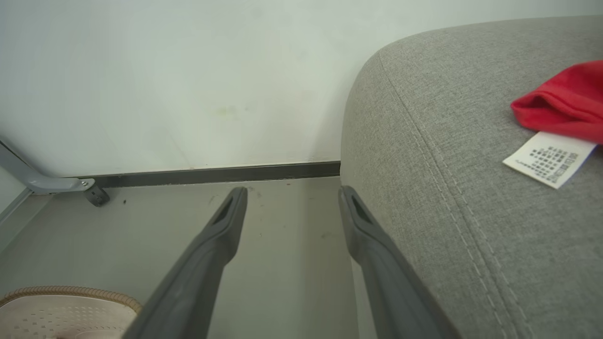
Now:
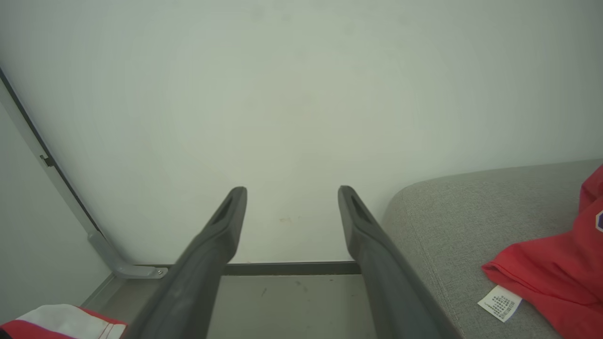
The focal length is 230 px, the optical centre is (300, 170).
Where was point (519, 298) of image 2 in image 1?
[588, 146]
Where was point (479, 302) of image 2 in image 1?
[506, 160]
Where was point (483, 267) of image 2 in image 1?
[515, 106]
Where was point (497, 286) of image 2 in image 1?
[539, 133]
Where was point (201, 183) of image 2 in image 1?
[98, 56]
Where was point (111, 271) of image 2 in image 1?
[25, 186]
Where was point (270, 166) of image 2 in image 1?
[191, 22]
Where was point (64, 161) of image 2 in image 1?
out of view
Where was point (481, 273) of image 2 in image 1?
[506, 120]
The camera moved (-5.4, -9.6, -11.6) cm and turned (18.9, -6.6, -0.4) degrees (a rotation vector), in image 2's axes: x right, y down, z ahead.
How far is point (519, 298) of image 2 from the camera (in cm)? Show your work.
In image 1: (588, 146)
Lens distortion: too large to triangulate
Estimated depth: about 19.6 cm
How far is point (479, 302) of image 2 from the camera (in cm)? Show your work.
In image 1: (506, 160)
Lens distortion: too large to triangulate
Estimated depth: about 21.3 cm
